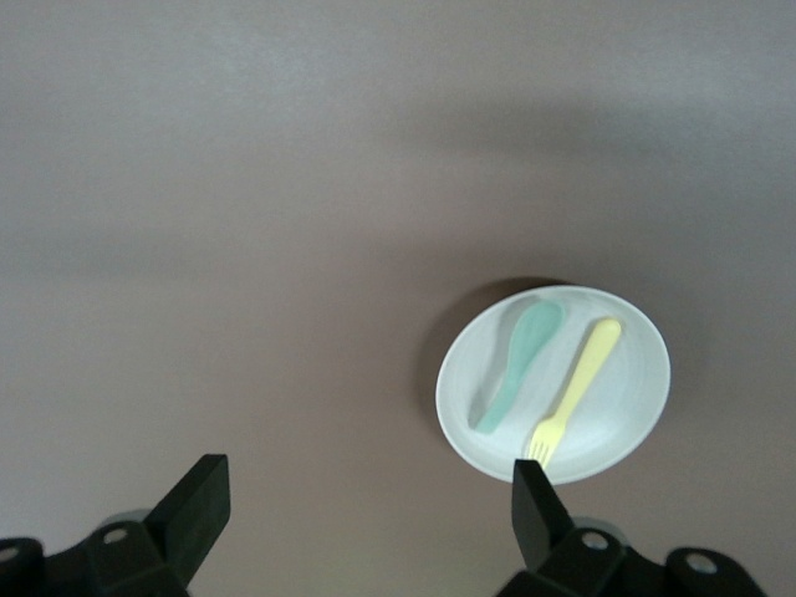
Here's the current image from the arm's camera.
Prompt: Drag the fork at x=603, y=336 horizontally toward the nearest side edge of the frame. Which of its sides is at the front, left or right?
Response: right

Prompt: Which vertical line of a 3x3 composition grid lies farther from the fork at x=603, y=336: right or left?
Response: left

